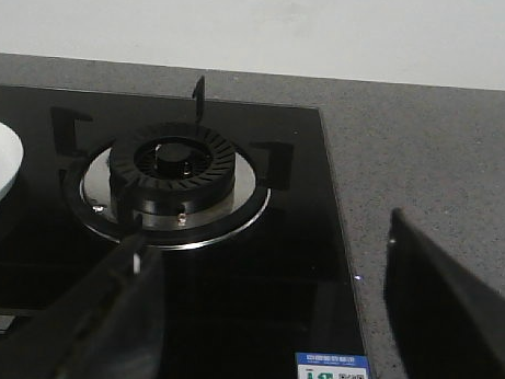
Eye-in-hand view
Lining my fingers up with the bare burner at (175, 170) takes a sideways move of 7.6 centimeters left.
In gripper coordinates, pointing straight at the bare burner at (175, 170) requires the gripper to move down.
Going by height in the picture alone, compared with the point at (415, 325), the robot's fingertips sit higher.
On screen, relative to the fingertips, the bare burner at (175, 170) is higher.
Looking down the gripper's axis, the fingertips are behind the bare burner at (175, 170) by 31.8 centimeters.
